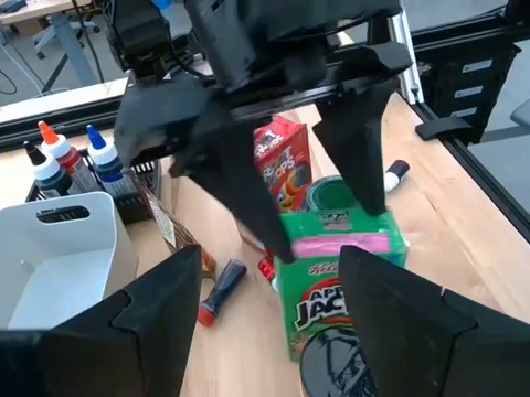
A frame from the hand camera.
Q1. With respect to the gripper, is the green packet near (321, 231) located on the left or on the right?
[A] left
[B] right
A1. B

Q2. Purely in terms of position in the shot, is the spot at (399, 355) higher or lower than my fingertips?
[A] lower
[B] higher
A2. A

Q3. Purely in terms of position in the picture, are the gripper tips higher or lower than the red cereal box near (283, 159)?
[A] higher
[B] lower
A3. B

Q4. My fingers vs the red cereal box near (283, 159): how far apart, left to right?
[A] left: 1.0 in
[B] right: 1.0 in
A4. B

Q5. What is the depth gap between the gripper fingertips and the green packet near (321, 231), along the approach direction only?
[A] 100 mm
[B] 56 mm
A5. A

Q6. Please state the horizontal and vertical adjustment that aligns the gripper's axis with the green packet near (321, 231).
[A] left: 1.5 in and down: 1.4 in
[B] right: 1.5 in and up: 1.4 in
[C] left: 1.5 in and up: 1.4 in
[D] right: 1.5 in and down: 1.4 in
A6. D

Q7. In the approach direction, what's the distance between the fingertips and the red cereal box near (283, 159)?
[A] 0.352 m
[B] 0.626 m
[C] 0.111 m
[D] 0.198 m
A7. D

